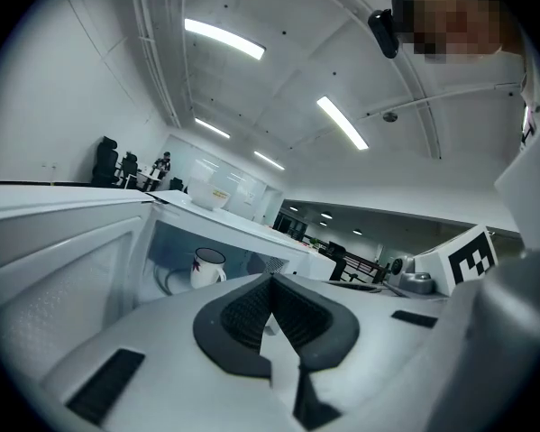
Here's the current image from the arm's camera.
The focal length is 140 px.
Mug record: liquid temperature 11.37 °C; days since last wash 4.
### Next: depth of the point at (182, 181) minus depth of the cup at (207, 269). I need it in feet.
~13.2 feet.

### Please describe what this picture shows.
A wide-angle view past a dark-jawed gripper shows a mug inside an open compartment, with a bowl-like white container above it, a black-and-white marker to the right, and a large room with ceiling lights and office chairs beyond.

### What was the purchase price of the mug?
The photo cannot show that.

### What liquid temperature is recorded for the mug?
11.37 °C

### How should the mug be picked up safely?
Grasp it gently by its handle or around its body, keeping it upright in case it holds liquid.

### Checking: how far is the point at (383, 197) from my camera right now? I need it in feet.
~8.2 feet.

